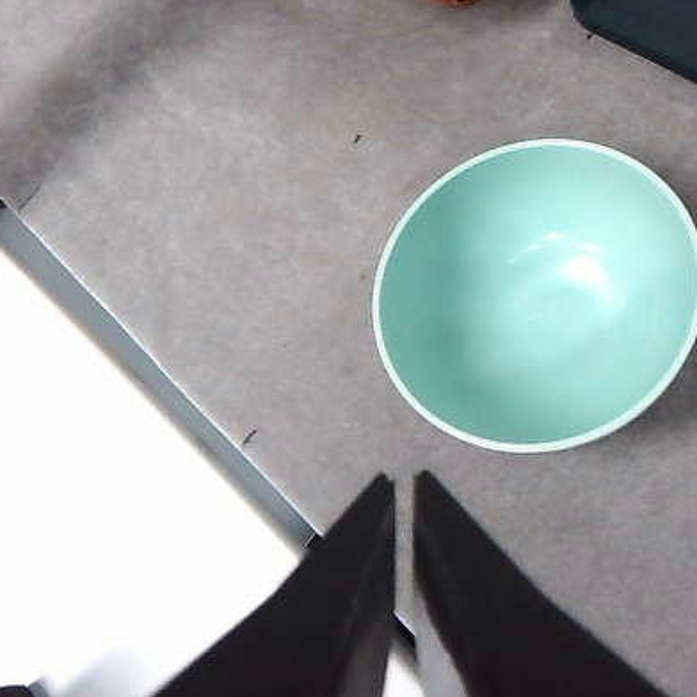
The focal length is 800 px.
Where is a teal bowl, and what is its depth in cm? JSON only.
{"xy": [541, 278], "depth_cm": 34.3}
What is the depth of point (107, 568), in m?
0.374
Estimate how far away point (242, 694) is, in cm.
6.9
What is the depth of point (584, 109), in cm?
36.8
